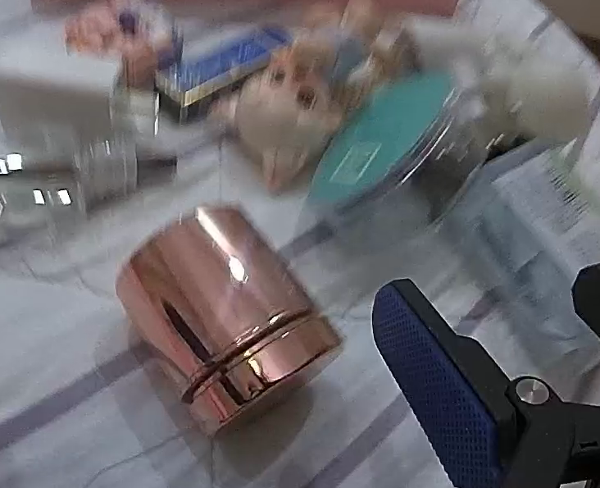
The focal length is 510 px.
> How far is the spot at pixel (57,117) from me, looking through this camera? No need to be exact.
16 centimeters from the camera.
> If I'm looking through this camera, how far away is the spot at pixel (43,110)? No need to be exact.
Around 16 centimeters.
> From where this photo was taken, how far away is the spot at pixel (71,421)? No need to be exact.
12 centimeters.
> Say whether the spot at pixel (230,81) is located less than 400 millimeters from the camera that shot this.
Yes
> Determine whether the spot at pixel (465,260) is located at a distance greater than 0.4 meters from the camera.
No
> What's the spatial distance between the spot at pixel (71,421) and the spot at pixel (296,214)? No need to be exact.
roughly 10 centimeters
